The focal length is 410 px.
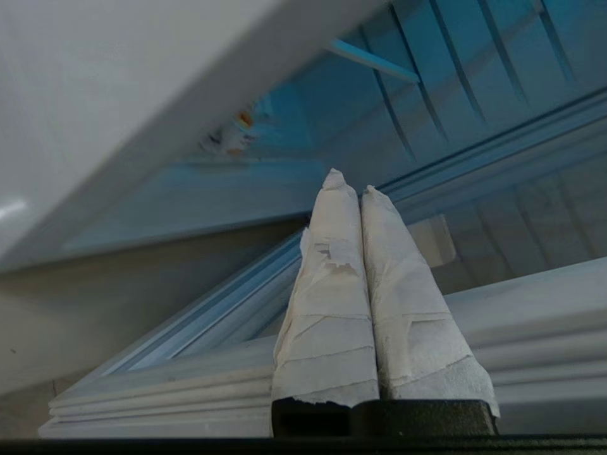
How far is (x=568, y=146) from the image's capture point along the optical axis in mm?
365

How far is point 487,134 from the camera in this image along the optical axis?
1.298 ft

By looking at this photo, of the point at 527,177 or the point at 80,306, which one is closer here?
the point at 80,306

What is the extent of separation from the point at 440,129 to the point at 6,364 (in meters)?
0.407

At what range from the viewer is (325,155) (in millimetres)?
493

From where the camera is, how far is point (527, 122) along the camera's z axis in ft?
1.233

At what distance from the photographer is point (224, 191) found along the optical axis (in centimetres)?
36.7

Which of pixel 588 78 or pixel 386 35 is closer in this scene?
pixel 588 78

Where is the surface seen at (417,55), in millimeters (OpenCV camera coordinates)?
(117, -175, 411)

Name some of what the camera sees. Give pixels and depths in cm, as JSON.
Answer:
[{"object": "cup", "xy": [229, 136], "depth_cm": 33.2}]

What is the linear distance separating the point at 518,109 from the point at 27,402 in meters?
0.454

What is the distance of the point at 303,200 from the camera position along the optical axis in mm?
459

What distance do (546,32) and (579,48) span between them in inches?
1.23

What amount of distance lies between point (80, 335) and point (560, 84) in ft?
1.454

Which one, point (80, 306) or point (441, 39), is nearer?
point (80, 306)

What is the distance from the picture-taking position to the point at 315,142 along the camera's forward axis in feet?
1.619

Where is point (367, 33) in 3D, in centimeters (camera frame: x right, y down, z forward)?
(6.8, -20.4, 42.6)

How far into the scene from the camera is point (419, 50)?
0.409m
